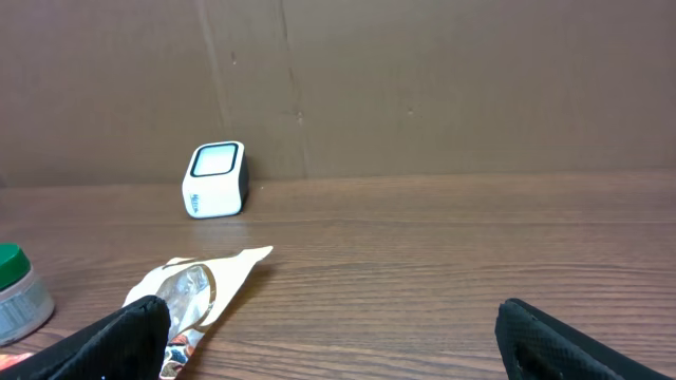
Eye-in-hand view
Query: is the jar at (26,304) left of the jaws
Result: Yep.
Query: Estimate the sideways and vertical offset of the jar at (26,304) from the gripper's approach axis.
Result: Left 31.0 cm; down 17.6 cm.
